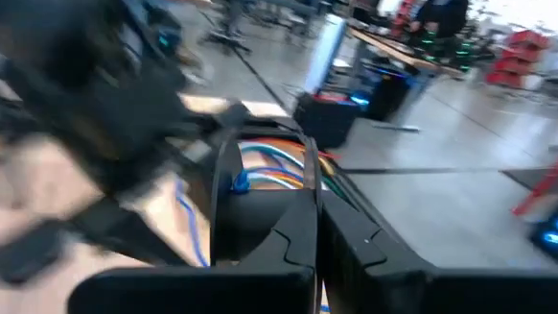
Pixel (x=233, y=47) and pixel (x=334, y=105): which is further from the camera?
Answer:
Pixel (x=233, y=47).
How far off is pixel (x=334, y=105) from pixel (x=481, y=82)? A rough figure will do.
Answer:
461 centimeters.
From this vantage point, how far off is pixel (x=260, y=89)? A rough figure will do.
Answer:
309 centimeters.
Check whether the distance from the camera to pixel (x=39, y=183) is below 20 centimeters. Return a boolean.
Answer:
False
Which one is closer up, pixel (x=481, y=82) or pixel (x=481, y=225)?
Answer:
Pixel (x=481, y=225).
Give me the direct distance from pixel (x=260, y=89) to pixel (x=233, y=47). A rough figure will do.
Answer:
124 centimeters.
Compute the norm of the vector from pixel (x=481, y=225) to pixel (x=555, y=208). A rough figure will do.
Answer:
47 centimeters.
